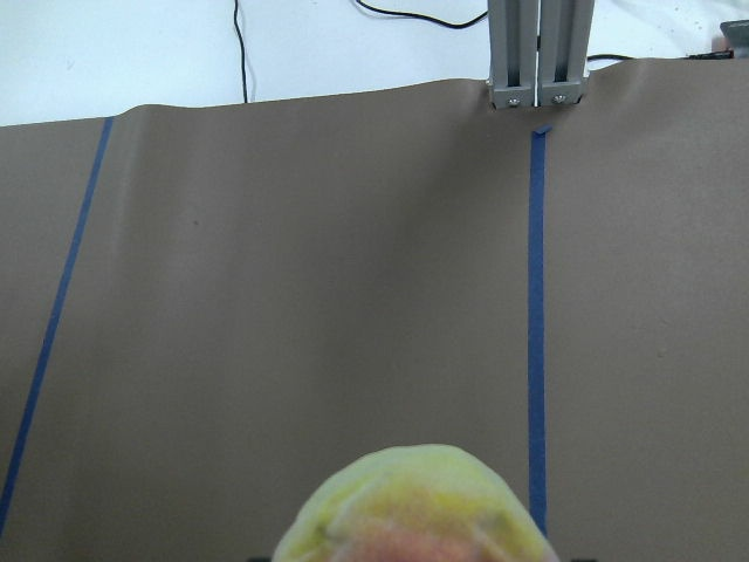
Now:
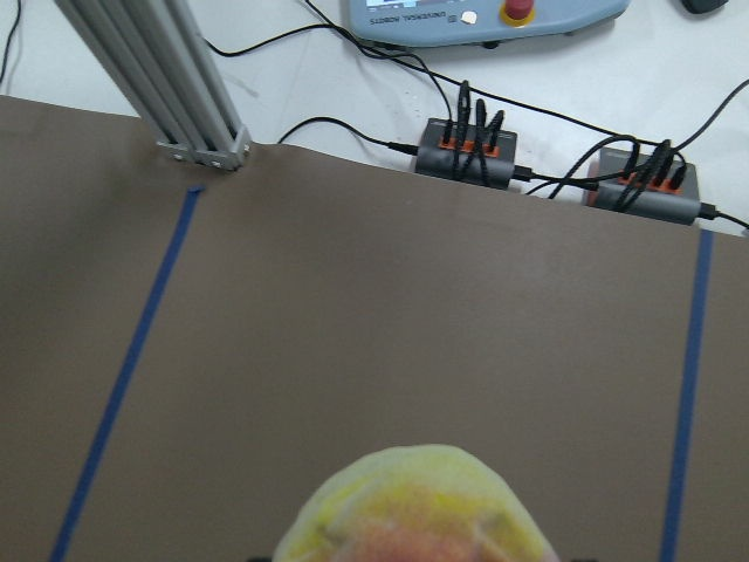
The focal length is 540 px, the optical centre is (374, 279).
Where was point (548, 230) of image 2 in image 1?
out of view
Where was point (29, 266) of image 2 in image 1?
[390, 248]
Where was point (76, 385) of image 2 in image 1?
[488, 355]
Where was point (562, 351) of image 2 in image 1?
out of view
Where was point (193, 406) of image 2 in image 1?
[634, 351]
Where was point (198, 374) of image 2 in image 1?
[624, 315]
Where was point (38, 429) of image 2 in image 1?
[463, 408]
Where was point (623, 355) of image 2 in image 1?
out of view
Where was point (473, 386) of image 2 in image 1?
out of view
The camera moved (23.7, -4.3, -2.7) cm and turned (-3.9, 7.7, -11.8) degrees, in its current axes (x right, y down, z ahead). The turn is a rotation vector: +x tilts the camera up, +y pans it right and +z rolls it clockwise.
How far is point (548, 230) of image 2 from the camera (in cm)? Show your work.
Match in image 1: out of view, so can't triangulate
Depth by eye ≈ 42.1 cm
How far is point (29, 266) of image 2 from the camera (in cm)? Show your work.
Match in image 1: (390, 248)
Lens distortion: small
Corrected for the turn = (390, 248) rotated by (3.9, -7.7, 11.8) degrees = (327, 207)
Disparity in x = 327 − 29 = 298 px
Pixels from centre = 327 − 374 = -47 px
Depth = (focal length × move right − pixels from centre × move ahead) ÷ disparity = (540 × 23.7 − (-47) × (-2.7)) ÷ 298 = (12798 − 126.9) ÷ 298 = 12671.1 ÷ 298 = 42.5 cm
